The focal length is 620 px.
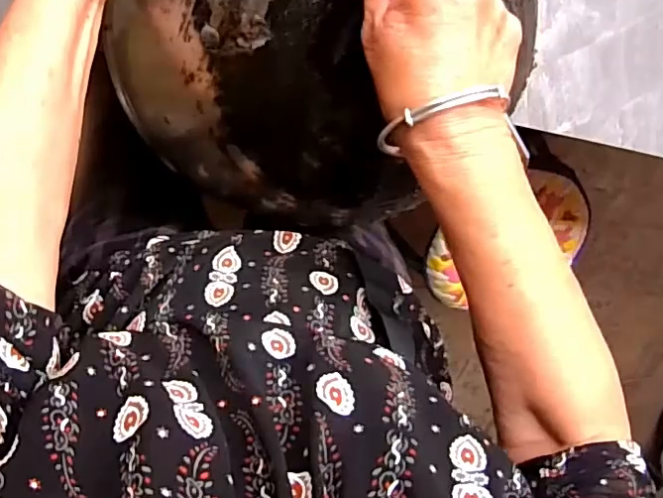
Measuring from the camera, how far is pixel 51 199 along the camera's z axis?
0.897ft

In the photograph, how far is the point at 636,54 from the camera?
51.3 cm

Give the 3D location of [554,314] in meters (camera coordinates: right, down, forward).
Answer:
(0.113, 0.036, 0.296)

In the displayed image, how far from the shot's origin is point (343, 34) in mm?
325

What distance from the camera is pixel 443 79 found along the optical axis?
275mm

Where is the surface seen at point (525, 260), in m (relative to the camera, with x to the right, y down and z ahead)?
(0.096, 0.008, 0.294)

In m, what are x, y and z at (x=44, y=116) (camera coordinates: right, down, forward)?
(-0.134, -0.060, 0.261)

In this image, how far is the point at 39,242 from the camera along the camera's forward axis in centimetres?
26.6

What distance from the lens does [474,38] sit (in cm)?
27.2

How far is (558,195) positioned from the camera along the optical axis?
0.920 meters

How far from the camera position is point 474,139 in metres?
0.282

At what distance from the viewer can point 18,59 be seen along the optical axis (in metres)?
0.253
